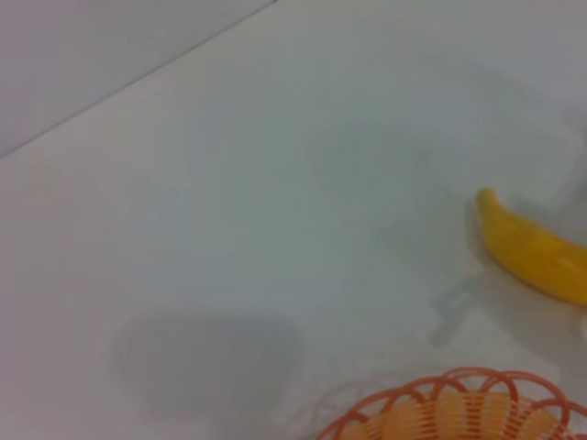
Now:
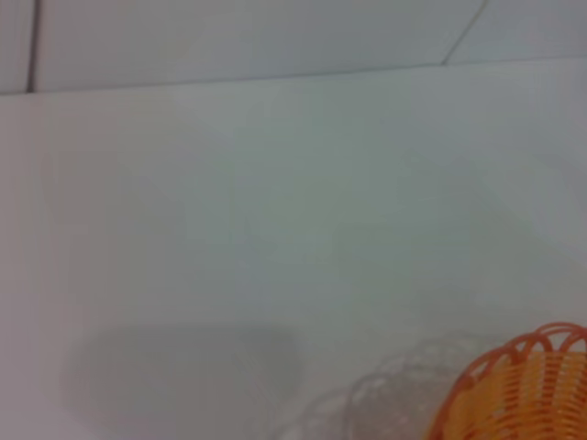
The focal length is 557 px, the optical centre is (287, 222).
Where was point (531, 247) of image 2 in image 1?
[408, 144]
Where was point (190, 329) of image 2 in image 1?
[133, 352]
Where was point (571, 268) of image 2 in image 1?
[449, 147]
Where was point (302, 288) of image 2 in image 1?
[218, 274]
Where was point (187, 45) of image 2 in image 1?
[32, 104]
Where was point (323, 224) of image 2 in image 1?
[219, 208]
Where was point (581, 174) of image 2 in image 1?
[441, 52]
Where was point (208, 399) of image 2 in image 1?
[168, 400]
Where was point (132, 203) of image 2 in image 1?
[44, 266]
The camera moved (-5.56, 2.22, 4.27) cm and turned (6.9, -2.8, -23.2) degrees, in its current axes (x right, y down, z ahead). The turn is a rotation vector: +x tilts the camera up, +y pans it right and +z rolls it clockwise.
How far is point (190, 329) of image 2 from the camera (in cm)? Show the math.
Same point in image 1: (133, 352)
Lens distortion: small
Corrected for the turn = (133, 352) rotated by (-6.9, 2.8, 23.2) degrees = (105, 353)
Shift in x = 105 - 190 = -85 px
Pixels from centre = 105 - 287 = -182 px
Depth = (focal length × move right - pixels from centre × move ahead) / shift = (557 × (-5.56) - (-182) × 4.27) / (-85) = (-3096.92 - (-777.14)) / (-85) = -2319.78 / (-85) = 27.3 cm
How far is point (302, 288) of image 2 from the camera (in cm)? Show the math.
Same point in image 1: (218, 274)
Lens distortion: small
Corrected for the turn = (218, 274) rotated by (-6.9, 2.8, 23.2) degrees = (215, 314)
Shift in x = 215 - 302 = -87 px
Pixels from centre = 215 - 287 = -72 px
Depth = (focal length × move right - pixels from centre × move ahead) / shift = (557 × (-5.56) - (-72) × 4.27) / (-87) = (-3096.92 - (-307.44)) / (-87) = -2789.48 / (-87) = 32.1 cm
